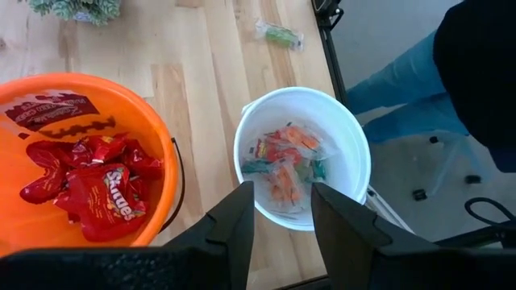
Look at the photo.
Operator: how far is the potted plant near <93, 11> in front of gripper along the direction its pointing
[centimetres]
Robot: 22.3 cm.
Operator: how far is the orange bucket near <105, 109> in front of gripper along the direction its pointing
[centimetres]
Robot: 15.1 cm.
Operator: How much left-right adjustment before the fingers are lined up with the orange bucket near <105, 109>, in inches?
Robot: Left 6.3 in.
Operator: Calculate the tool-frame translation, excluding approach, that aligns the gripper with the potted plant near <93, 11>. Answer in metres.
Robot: Left 0.196 m, up 0.099 m.
